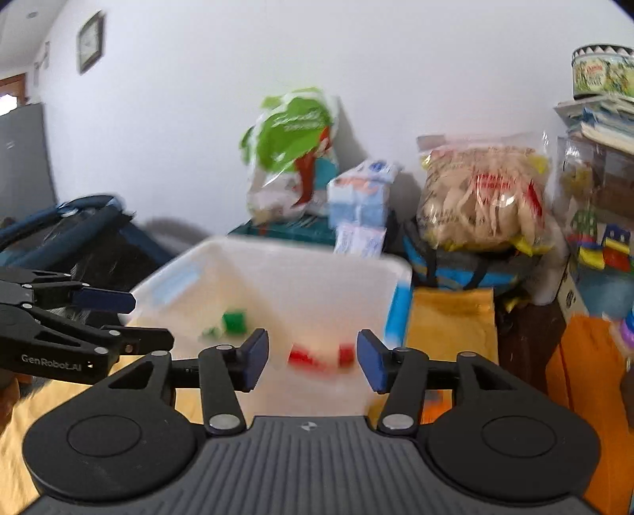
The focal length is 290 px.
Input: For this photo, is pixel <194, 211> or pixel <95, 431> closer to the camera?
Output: pixel <95, 431>
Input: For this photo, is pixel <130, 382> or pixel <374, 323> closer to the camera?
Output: pixel <130, 382>
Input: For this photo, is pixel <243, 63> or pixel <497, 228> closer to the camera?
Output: pixel <497, 228>
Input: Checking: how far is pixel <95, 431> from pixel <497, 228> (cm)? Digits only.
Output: 46.0
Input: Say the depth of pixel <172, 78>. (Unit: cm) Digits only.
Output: 71.4
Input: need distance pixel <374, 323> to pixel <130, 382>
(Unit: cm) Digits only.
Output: 28.8
